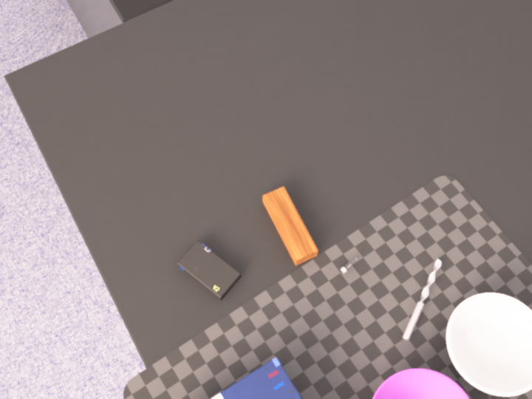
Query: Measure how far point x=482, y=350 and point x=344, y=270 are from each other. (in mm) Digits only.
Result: 139
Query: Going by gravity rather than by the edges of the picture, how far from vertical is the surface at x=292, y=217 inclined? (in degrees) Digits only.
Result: 90
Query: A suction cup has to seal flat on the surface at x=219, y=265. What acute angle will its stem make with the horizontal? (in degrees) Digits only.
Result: 90
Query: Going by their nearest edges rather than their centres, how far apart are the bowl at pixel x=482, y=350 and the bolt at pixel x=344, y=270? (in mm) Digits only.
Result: 97
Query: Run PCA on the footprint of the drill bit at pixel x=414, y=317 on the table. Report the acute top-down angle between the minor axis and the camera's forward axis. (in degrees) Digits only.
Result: 62
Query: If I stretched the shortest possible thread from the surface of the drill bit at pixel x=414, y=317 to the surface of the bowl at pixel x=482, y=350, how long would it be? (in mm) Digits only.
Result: 30
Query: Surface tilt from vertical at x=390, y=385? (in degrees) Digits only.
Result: 32
